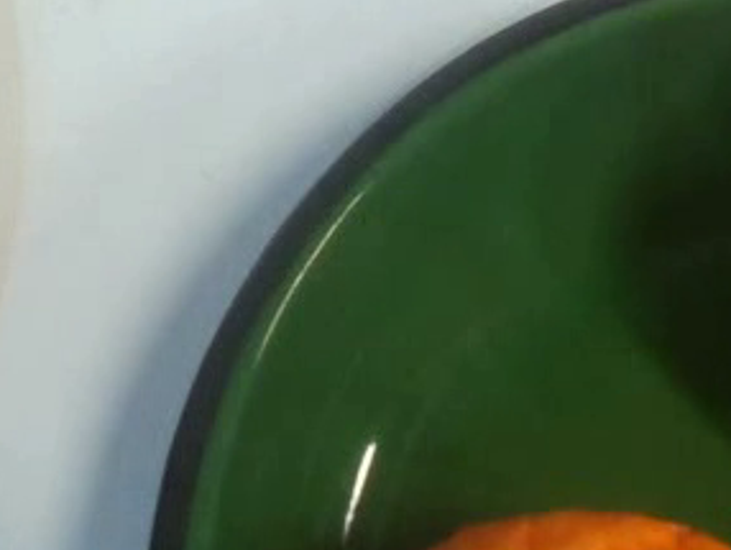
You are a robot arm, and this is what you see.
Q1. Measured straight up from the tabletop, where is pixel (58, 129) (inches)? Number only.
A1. 0.0

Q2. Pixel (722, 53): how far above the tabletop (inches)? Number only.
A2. 0.9

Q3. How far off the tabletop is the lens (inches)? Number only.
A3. 9.3

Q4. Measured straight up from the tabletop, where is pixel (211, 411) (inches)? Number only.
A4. 1.2

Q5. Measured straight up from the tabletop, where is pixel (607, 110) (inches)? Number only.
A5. 0.8

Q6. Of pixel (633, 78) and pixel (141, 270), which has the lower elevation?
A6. pixel (141, 270)

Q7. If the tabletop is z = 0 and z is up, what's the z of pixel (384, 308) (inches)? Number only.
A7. 0.7

